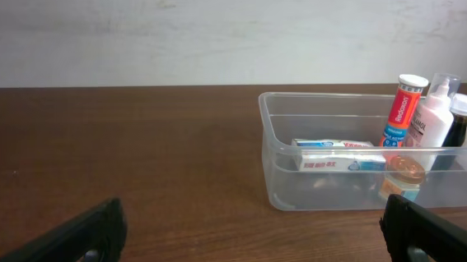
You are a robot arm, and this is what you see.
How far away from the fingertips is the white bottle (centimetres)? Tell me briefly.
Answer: Close to 34.3 cm.
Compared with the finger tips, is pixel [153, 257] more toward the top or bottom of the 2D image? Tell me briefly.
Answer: Pixel [153, 257] is nearer the bottom of the 2D image than the finger tips.
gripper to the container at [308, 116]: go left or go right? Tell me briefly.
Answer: Right, I think.
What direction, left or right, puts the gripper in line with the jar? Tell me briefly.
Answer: The jar? right.
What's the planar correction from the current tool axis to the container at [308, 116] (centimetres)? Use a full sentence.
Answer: Move the gripper 7.4 cm to the right and 9.7 cm down.
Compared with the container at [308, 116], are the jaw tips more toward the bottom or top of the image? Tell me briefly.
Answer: The jaw tips are nearer the bottom of the image than the container at [308, 116].
